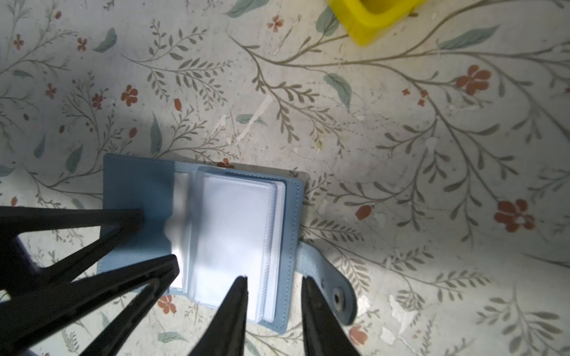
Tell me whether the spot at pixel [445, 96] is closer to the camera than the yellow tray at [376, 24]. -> no
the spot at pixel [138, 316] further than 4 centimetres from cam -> yes
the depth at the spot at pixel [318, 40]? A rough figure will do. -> 13 centimetres
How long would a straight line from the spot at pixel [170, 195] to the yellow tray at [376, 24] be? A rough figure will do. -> 16 centimetres
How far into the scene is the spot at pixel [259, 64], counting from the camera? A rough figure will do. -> 14 centimetres
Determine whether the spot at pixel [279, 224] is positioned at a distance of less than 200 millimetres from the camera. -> yes
